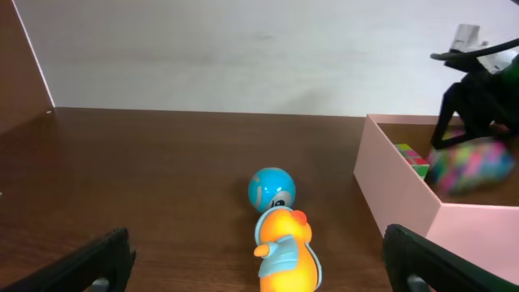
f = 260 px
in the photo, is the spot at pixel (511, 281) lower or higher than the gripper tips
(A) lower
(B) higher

(A) lower

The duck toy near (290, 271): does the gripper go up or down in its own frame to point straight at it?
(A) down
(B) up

(A) down

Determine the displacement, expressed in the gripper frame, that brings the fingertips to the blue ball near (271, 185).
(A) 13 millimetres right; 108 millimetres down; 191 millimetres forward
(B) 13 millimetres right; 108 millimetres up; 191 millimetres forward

(A) 13 millimetres right; 108 millimetres down; 191 millimetres forward

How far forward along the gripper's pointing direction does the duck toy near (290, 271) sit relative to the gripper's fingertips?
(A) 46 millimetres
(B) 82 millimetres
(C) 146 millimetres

(B) 82 millimetres

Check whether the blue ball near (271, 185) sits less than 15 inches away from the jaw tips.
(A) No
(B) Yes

(B) Yes

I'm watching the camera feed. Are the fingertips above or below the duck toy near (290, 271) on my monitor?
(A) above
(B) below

(A) above

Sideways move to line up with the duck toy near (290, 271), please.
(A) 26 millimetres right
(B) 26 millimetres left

(A) 26 millimetres right

